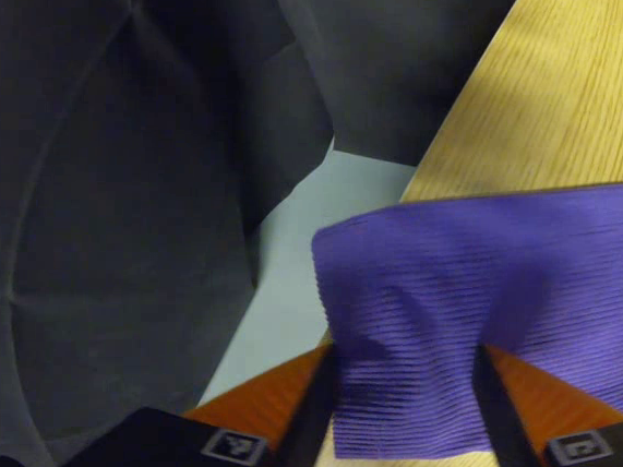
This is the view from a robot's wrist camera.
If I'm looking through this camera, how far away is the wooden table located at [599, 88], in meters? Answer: 0.106
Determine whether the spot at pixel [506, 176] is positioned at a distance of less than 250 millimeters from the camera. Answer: yes
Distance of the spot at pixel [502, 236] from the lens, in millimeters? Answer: 115
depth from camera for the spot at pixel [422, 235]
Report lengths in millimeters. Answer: 122
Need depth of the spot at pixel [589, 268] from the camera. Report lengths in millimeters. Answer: 105
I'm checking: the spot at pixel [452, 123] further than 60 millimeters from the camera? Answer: yes
